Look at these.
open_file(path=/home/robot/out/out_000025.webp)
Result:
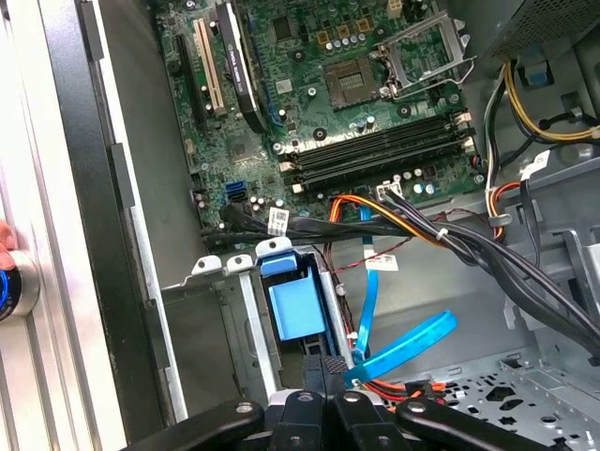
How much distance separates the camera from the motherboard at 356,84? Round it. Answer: Along the camera's viewing axis, the motherboard at 356,84 is 0.32 meters out.
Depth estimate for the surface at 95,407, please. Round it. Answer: From where the picture was taken, the surface at 95,407 is about 0.34 meters away.
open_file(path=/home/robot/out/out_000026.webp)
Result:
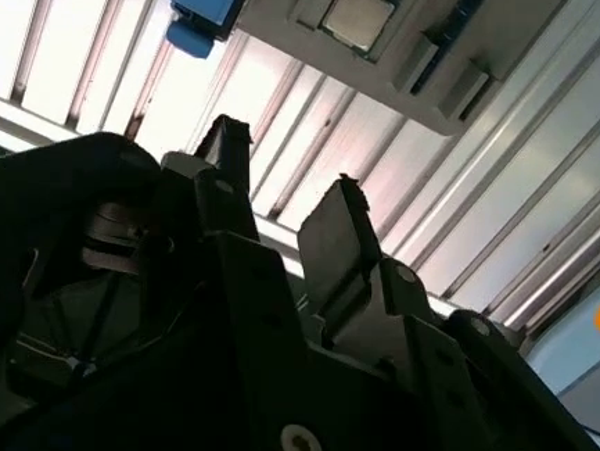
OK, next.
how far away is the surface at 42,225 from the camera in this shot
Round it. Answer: The camera's distance to the surface at 42,225 comes out to 0.08 meters.
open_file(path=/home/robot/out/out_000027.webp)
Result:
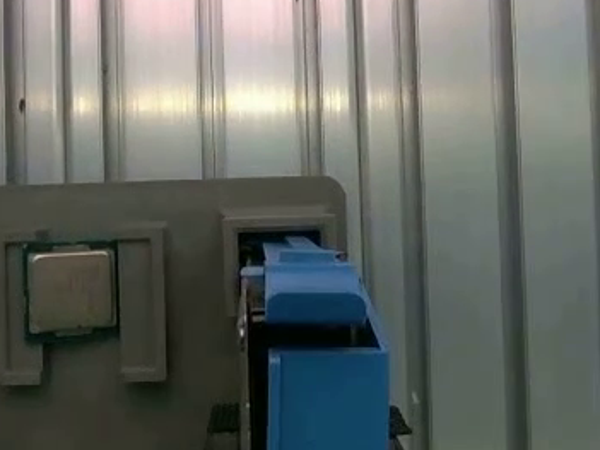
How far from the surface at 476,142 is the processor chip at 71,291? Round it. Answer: In the real scene, the processor chip at 71,291 and the surface at 476,142 are separated by 0.17 meters, point to point.
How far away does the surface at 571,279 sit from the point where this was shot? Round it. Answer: The range from the camera to the surface at 571,279 is 0.29 meters.
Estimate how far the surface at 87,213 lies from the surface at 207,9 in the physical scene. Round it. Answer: Measured in 3D, the distance from the surface at 207,9 to the surface at 87,213 is 0.10 meters.
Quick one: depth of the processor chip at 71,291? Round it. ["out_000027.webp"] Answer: The processor chip at 71,291 lies at roughly 0.25 meters from the camera.
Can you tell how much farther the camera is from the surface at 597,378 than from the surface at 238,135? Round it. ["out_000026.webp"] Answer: Measured from the camera, the surface at 597,378 sits behind the surface at 238,135 by 0.32 meters.
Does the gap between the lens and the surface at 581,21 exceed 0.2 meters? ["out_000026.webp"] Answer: Yes.
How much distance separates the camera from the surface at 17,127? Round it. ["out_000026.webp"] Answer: The camera's distance to the surface at 17,127 comes out to 0.37 meters.
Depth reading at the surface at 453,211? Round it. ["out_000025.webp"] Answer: Along the camera's viewing axis, the surface at 453,211 is 0.32 meters out.
